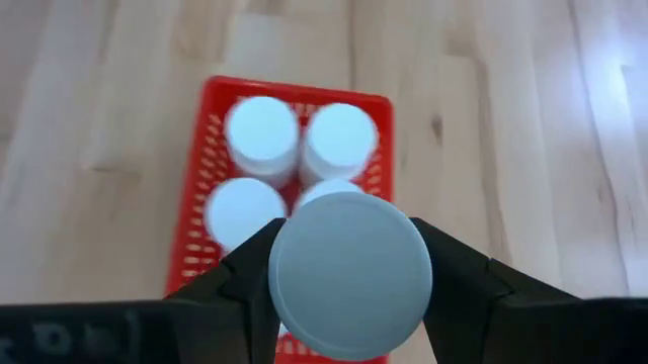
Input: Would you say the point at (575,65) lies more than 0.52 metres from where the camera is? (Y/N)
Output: N.
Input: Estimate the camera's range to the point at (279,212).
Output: About 16.0 centimetres.
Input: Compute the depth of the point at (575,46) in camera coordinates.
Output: About 30.1 centimetres.
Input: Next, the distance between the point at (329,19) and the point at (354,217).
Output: About 24.7 centimetres.
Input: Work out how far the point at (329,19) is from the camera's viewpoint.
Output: About 27.7 centimetres.
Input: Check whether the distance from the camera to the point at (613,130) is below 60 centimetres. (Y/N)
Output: Y.
